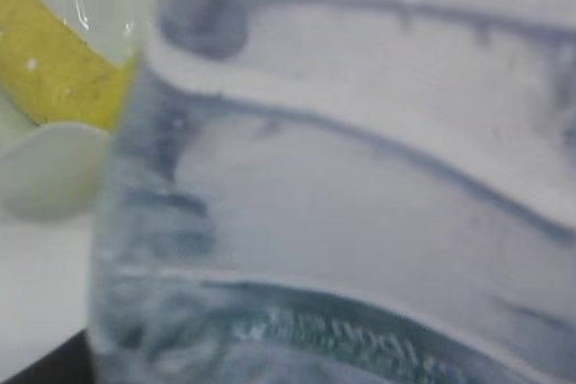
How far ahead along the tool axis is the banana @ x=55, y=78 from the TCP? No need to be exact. 5 inches
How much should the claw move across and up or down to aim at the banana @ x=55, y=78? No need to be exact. 4 inches to the left and 1 inch up
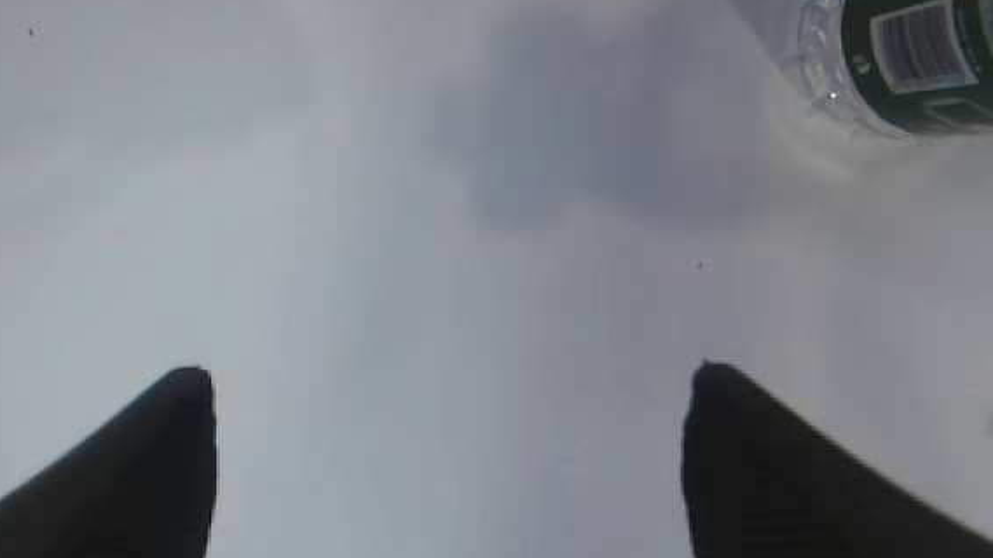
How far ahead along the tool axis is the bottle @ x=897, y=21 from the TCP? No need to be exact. 4 inches
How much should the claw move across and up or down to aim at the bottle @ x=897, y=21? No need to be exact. 4 inches to the right and 1 inch up
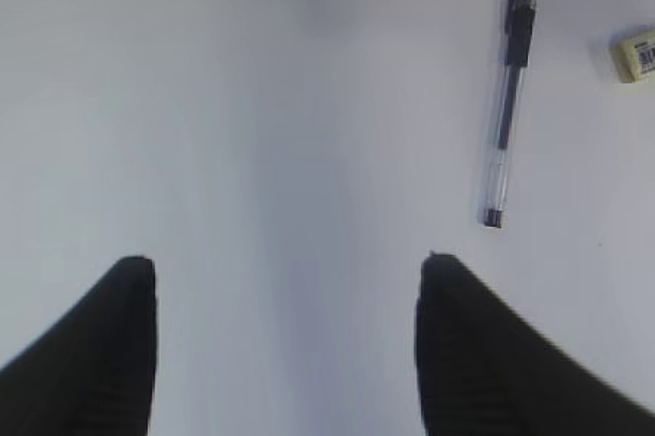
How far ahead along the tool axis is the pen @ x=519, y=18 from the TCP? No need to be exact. 10 inches
